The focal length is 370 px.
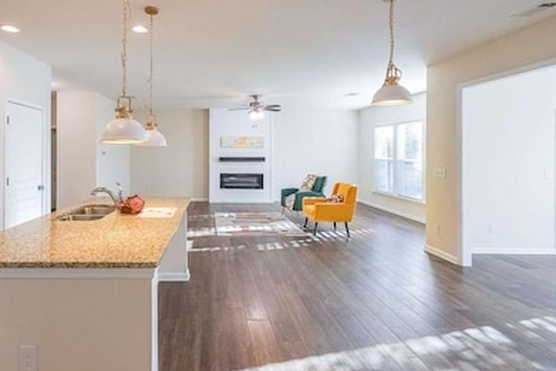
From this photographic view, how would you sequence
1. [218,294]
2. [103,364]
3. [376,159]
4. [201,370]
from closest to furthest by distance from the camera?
[103,364] → [201,370] → [218,294] → [376,159]

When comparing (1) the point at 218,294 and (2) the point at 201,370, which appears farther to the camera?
(1) the point at 218,294

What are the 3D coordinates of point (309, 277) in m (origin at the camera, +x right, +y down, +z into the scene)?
(0.31, 1.05, 4.52)

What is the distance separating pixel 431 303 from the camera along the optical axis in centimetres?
399

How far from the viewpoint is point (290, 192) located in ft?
29.3

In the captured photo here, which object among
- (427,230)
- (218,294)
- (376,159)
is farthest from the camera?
(376,159)

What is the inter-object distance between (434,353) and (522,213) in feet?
12.5

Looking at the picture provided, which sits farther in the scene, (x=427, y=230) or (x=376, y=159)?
(x=376, y=159)

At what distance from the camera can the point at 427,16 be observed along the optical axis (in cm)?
357

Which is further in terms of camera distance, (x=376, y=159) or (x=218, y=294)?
(x=376, y=159)

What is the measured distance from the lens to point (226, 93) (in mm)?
7438

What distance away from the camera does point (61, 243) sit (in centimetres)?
194

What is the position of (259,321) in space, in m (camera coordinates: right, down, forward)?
(-0.19, 1.15, 3.30)

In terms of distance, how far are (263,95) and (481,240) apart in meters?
4.55

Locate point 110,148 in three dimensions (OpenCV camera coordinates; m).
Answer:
(-3.85, -0.85, 7.89)

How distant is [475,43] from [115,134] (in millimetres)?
4192

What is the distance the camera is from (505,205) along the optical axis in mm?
5932

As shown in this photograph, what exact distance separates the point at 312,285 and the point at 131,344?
9.02 feet

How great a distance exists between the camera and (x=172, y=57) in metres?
4.54

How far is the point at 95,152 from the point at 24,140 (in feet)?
10.0

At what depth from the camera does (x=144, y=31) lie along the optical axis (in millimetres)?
3518

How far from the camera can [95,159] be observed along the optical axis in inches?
276

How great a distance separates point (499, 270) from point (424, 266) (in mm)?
828
